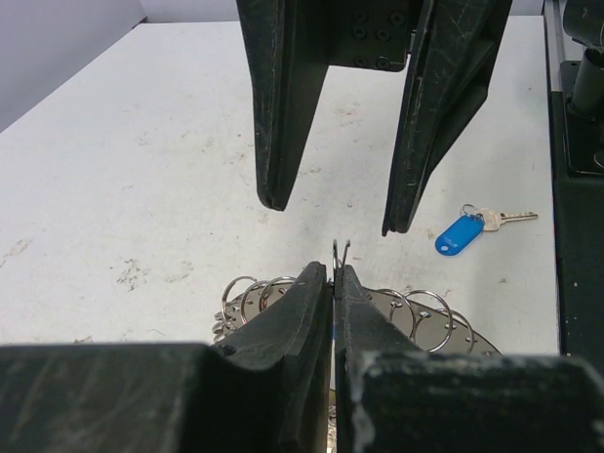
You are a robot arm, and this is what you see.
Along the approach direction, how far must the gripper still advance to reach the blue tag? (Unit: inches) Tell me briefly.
Still 5 inches.

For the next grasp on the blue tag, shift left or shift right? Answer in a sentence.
Pretty sure it's right.

